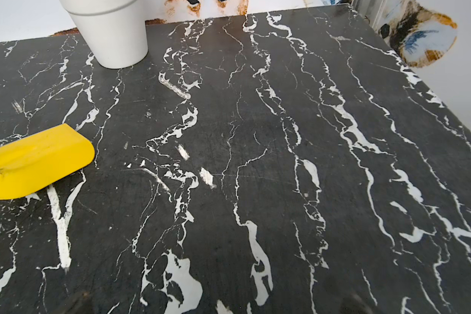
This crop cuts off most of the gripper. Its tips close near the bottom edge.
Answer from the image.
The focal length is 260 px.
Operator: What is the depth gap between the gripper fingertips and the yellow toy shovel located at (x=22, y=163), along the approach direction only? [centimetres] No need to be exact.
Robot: Roughly 11 cm.
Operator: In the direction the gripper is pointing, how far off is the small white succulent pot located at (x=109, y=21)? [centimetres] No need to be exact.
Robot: 24 cm forward.
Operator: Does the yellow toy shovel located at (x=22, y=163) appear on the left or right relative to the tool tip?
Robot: The yellow toy shovel located at (x=22, y=163)? left.
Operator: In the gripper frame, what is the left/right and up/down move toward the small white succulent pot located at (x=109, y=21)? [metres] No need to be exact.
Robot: The gripper should go 0.12 m left and 0.09 m up.
